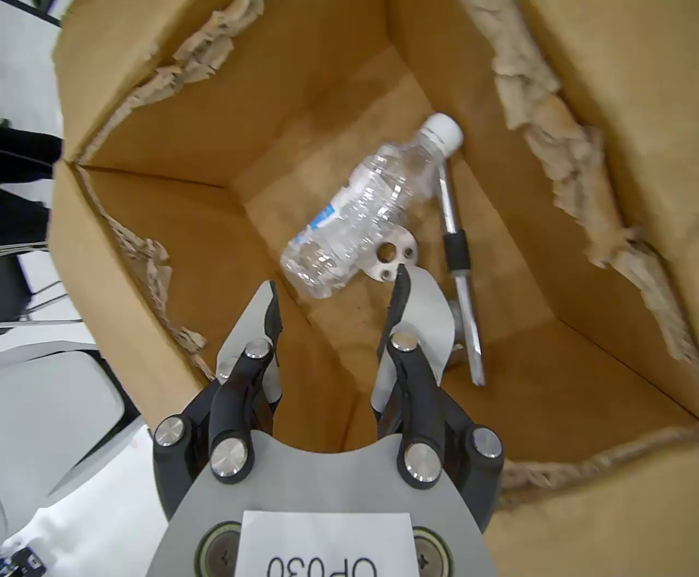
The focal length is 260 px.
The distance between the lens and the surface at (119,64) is 12.9 cm.
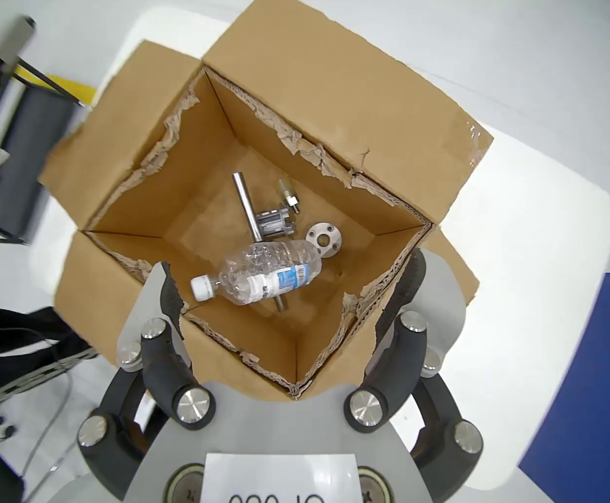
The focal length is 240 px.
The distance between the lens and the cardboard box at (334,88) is 23.7 cm.
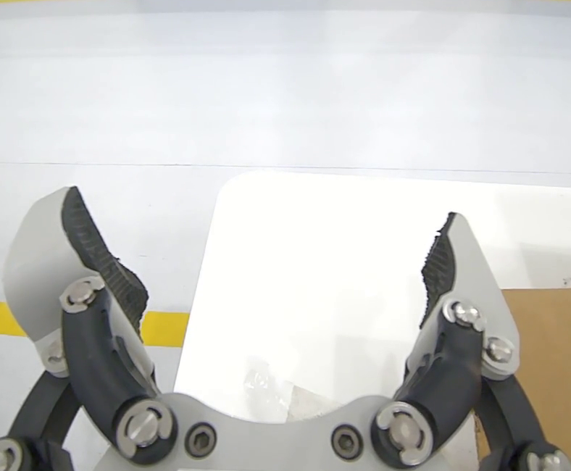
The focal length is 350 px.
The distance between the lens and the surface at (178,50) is 181.2 cm.
